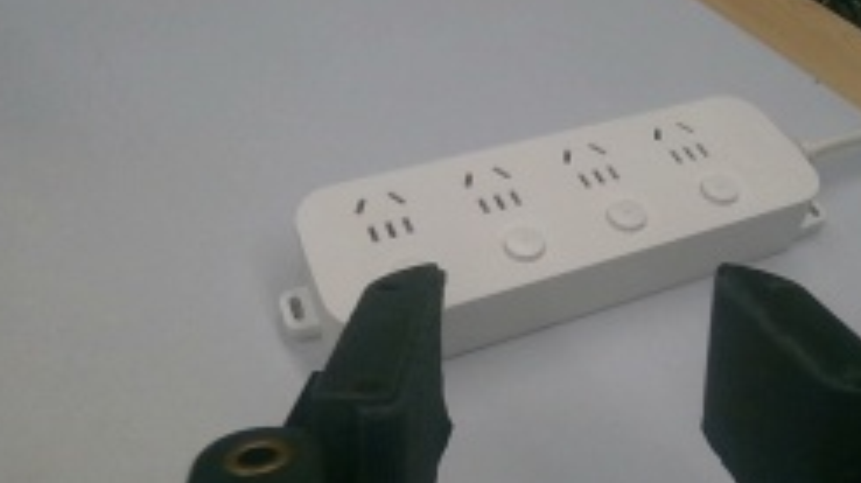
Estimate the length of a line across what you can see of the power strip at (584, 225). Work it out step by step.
Actual size ~ 21.0 cm
Opposite edges: (284, 295), (813, 172)
Size in the image = sqrt((813 - 284)**2 + (295 - 172)**2) = 543 px
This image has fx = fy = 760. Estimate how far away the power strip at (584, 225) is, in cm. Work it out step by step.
Distance = focal length * actual size / size in the image = 760 * 21.0 / 543 = 29.4 cm
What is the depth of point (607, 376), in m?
0.27
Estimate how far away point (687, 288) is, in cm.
30.2
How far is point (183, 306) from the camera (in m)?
0.28
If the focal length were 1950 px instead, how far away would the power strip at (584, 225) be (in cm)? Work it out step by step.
Distance = focal length * actual size / size in the image = 1950 * 21.0 / 543 = 75.4 cm
